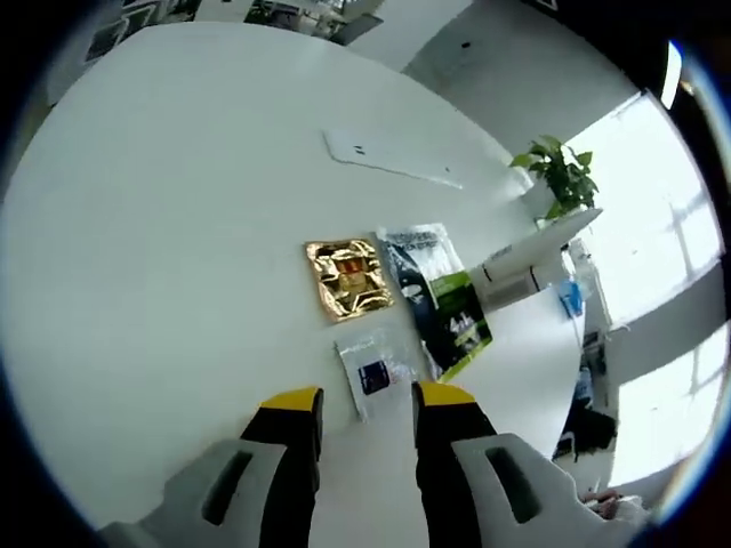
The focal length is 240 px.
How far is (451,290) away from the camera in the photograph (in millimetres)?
243

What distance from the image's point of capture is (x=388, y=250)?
0.216 meters

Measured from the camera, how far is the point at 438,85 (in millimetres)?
2187

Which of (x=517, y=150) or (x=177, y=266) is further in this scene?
(x=517, y=150)

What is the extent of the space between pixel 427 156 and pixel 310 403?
39.7 cm

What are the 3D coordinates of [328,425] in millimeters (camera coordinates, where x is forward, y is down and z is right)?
(133, 97, -27)

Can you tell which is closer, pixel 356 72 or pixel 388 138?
pixel 388 138

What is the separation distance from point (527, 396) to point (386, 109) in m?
0.546

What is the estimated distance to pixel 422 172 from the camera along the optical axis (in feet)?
1.078

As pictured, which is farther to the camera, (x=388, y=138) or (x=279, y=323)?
(x=388, y=138)

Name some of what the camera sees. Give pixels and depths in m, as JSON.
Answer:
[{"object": "potted plant", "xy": [557, 171], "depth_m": 0.629}, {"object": "flat white sheet", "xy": [388, 158], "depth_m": 0.293}, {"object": "green-and-black packet", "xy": [451, 303], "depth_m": 0.235}, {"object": "blue label", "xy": [371, 373], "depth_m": 0.165}, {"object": "white round table", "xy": [171, 263], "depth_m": 0.115}, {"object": "gold foil sachet", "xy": [348, 277], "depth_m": 0.182}]

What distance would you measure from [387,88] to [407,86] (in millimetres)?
191

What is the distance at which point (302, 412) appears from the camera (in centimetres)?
8.3

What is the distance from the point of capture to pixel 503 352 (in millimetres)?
274

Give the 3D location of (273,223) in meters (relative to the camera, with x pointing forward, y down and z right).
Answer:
(0.169, -0.038, -0.072)

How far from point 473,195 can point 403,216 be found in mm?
243

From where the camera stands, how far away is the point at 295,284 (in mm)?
161

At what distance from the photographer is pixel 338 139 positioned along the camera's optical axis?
251 mm
